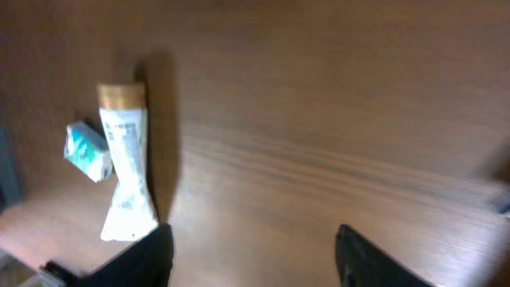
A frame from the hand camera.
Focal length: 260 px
If the teal packet at pixel <85, 148> were knocked straight sideways toward the closer of the photo's left and right edges, which edge would it head for, right or left?
Left.
If the teal packet at pixel <85, 148> were shoved to the left across the picture, would it head toward the middle or the edge?
The edge.
To put the white tube at the image centre by sliding the object itself, should it move left or right?
Right.
